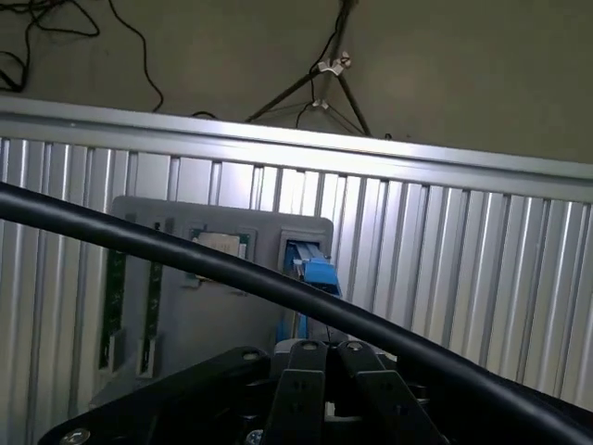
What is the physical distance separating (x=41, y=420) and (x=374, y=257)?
14.25 inches

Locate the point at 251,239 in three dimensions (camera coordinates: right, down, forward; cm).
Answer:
(-4.0, 1.2, 32.9)

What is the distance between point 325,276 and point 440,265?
212 mm

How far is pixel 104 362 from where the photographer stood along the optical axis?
32.2 cm

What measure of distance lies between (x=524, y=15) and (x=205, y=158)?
139.9 cm

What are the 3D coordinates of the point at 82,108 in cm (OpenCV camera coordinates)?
(-19.8, -10.9, 33.5)

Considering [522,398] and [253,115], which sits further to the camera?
[253,115]

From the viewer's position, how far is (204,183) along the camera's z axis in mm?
342

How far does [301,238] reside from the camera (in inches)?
12.54

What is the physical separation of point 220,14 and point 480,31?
870 mm

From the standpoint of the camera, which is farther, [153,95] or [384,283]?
[153,95]

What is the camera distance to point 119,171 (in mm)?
340

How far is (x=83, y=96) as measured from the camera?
1155 mm

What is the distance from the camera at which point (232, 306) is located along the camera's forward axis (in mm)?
342

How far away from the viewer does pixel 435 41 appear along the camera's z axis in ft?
3.994

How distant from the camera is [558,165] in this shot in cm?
35.0

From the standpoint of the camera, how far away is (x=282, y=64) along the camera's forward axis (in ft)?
3.876

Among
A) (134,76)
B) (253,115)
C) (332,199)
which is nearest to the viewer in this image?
(332,199)

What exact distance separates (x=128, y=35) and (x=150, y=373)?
1.185 metres

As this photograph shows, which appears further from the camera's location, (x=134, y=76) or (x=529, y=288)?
(x=134, y=76)

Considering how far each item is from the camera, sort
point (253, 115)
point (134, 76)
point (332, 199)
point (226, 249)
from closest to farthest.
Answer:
point (226, 249)
point (332, 199)
point (253, 115)
point (134, 76)

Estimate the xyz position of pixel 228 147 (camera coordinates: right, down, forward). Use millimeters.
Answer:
(-64, -74, 342)
